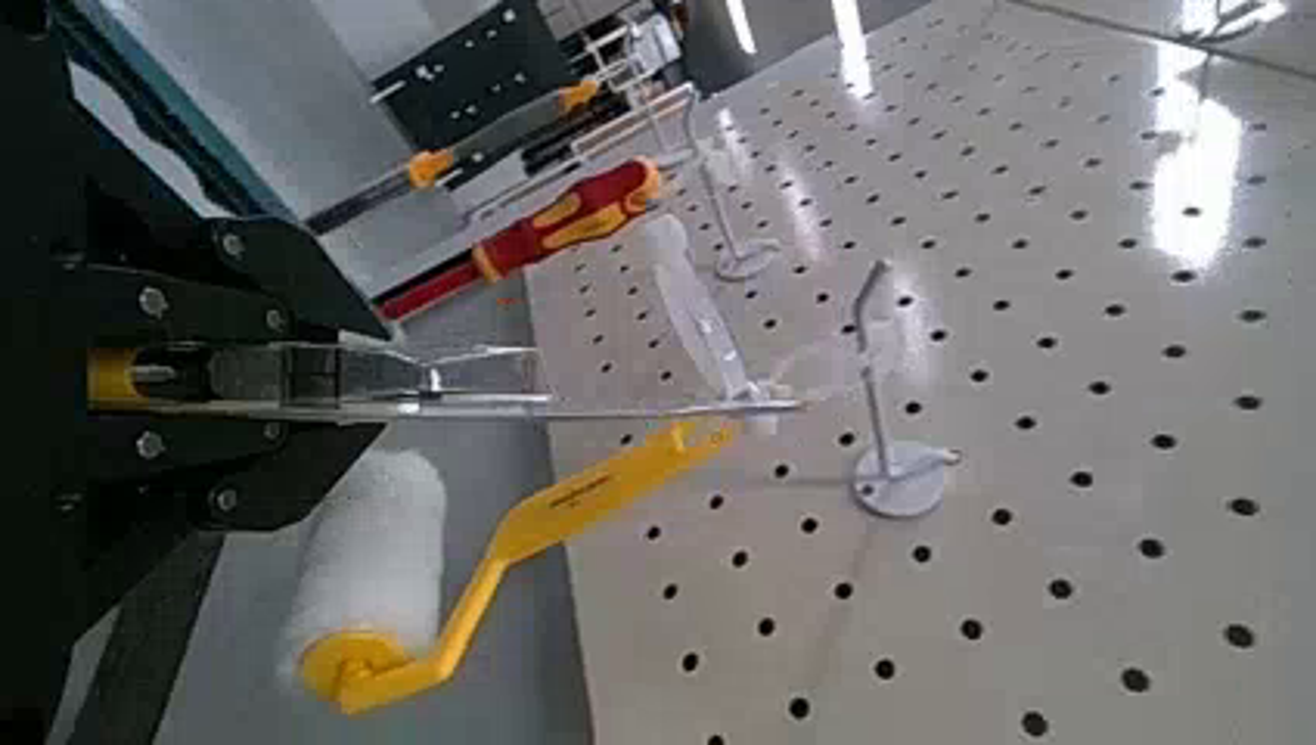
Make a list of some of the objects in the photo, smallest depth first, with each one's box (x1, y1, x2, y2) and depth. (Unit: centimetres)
yellow paint roller: [286, 422, 736, 714], 18.4 cm
white pegboard hook: [854, 261, 959, 518], 24.3 cm
white pegboard hook: [683, 106, 782, 282], 37.9 cm

